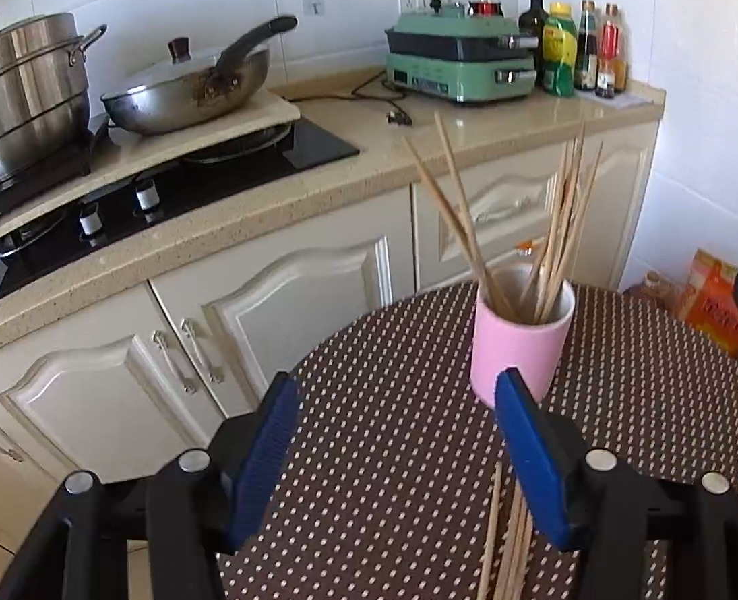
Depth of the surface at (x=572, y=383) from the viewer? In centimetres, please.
Approx. 36.9 cm.
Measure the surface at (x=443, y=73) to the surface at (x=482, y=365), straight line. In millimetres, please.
Approx. 649 mm.
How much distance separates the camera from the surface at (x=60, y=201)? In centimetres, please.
Approx. 47.9 cm.
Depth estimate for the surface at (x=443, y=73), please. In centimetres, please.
Approx. 74.0 cm.
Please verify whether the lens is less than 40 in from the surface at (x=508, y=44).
Yes.
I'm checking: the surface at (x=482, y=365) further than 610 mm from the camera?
No.
